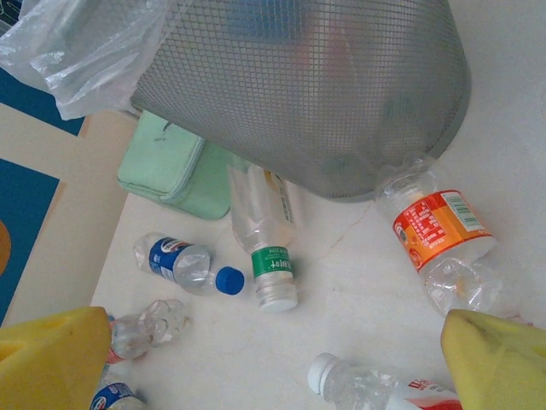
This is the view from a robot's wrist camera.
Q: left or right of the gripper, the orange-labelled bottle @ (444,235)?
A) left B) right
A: B
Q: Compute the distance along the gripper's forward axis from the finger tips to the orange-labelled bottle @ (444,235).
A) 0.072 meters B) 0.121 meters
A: B
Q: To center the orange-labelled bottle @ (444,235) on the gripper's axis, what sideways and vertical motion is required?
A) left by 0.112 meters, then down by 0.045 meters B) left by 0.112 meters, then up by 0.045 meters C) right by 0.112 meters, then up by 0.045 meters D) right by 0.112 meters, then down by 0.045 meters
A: D
